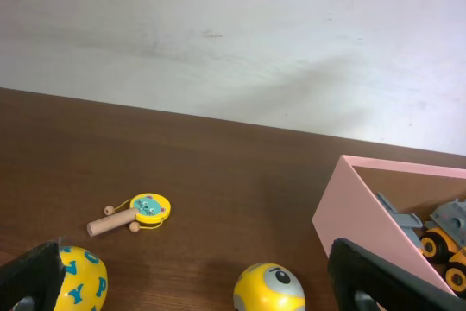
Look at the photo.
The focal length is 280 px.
How far does the TCP still need to travel forward to reach the level of the box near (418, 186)?
1) 0.113 meters 2) 0.214 meters
Answer: 2) 0.214 meters
Do I correct left or right to get aligned with the box?
1) left 2) right
Answer: 2) right
Robot, how far forward along the gripper's pointing direction is the wooden handle from your fingertips?
1) 0.273 meters 2) 0.167 meters 3) 0.063 meters 4) 0.102 meters
Answer: 2) 0.167 meters
